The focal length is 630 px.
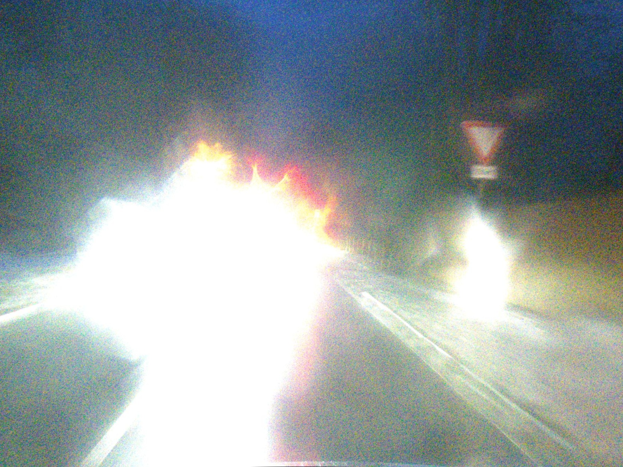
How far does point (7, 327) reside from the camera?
9.69m

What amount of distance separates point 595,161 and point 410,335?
2226 cm

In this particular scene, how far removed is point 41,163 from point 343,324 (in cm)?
3884

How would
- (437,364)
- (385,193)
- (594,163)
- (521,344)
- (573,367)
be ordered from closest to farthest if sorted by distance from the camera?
(573,367)
(437,364)
(521,344)
(594,163)
(385,193)

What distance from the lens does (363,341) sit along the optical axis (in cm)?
879

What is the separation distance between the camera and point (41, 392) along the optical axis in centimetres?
588

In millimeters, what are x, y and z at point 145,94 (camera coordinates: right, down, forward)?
(-8952, -7134, 33724)

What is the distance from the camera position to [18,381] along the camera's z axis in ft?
20.5

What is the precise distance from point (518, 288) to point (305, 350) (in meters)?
6.29

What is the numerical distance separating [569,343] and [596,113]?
47.5 feet

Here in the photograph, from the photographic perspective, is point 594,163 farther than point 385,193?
No

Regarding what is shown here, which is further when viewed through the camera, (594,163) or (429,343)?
(594,163)

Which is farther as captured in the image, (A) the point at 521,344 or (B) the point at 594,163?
(B) the point at 594,163

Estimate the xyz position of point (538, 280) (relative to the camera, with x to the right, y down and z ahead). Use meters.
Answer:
(4.20, 0.82, 11.71)

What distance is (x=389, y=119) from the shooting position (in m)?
40.7

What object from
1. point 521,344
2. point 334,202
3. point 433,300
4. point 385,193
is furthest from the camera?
point 334,202

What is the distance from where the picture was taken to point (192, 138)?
42558mm

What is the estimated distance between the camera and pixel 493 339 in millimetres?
8409

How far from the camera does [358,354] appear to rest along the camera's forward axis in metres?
7.91

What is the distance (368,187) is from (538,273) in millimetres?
34663

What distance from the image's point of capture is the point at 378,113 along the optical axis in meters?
40.5

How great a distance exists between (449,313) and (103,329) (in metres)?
5.69

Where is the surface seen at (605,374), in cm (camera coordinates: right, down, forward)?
(297, 136, 642)
